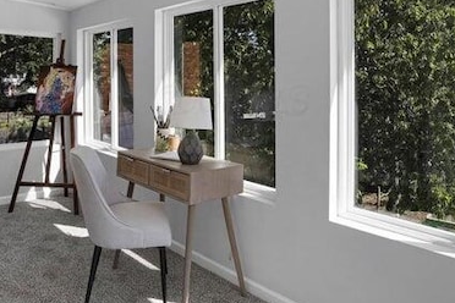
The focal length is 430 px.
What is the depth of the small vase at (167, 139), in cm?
330.9
